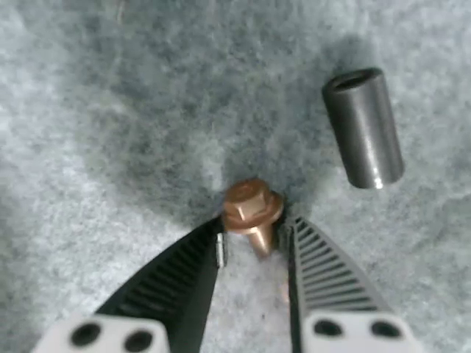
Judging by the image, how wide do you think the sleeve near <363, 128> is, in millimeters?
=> 18 mm.
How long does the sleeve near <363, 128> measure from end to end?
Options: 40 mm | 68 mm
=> 40 mm
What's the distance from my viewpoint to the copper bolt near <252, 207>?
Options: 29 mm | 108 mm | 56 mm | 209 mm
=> 108 mm
